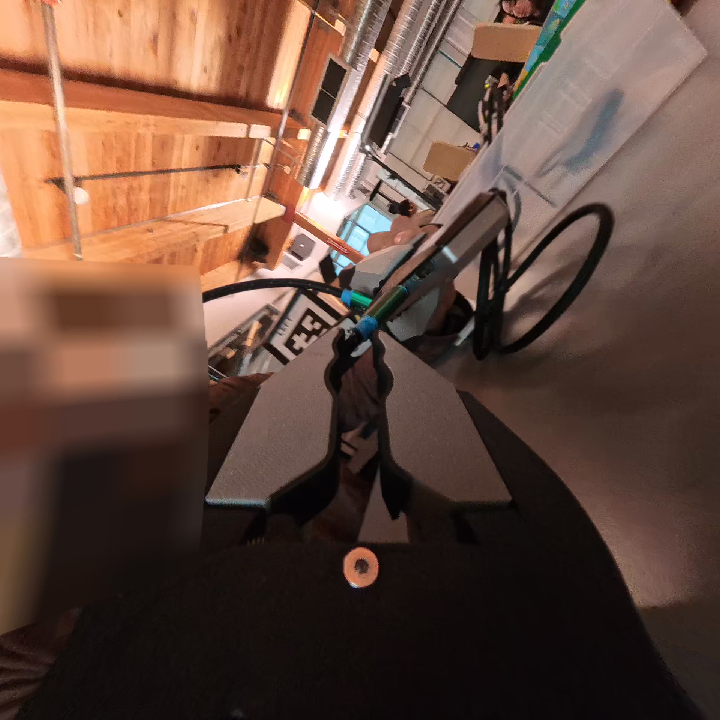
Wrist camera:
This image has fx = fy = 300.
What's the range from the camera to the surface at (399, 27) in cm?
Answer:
483.6 centimeters
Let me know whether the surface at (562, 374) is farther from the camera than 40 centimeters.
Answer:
no
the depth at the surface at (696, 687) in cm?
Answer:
7.3 centimeters
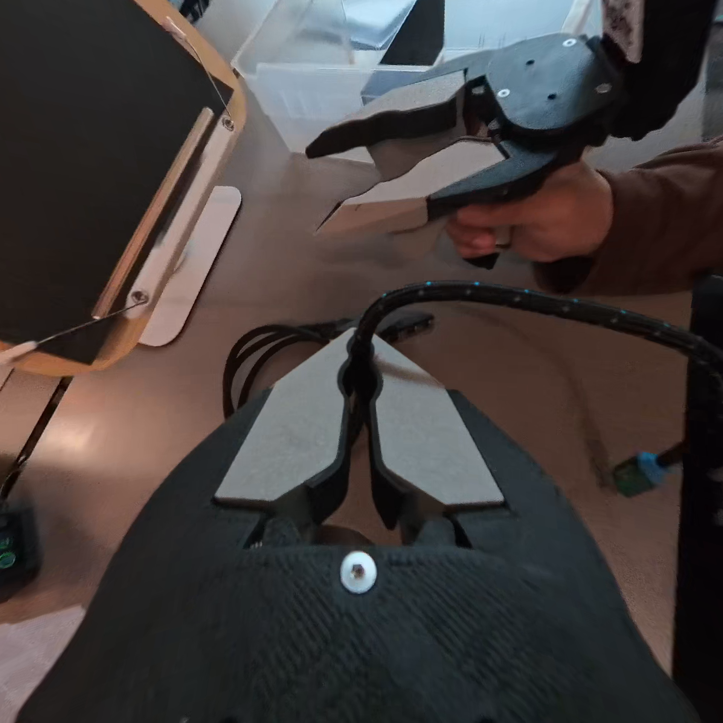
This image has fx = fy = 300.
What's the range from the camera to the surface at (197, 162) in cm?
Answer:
28.1 centimeters
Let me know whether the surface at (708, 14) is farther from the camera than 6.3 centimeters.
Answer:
yes
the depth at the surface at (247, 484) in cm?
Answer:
6.8 centimeters
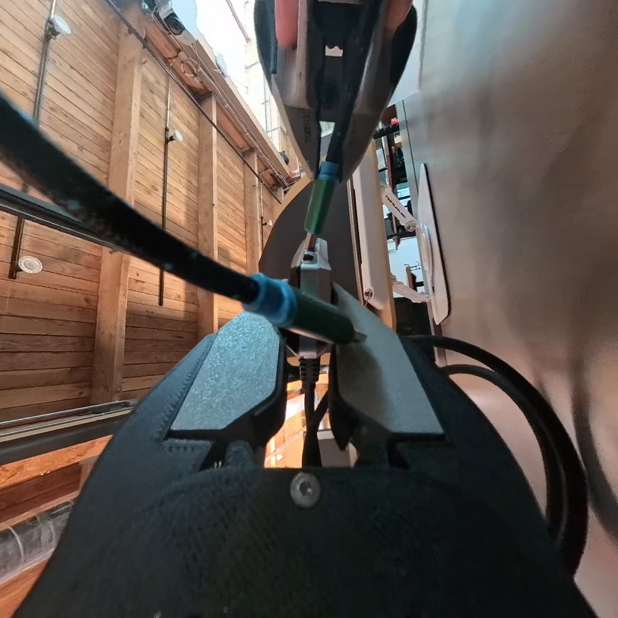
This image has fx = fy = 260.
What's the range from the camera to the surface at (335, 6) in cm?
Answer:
13.4 centimeters
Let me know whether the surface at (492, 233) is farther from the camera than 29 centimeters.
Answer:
no
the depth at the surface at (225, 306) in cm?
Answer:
419.1 centimeters
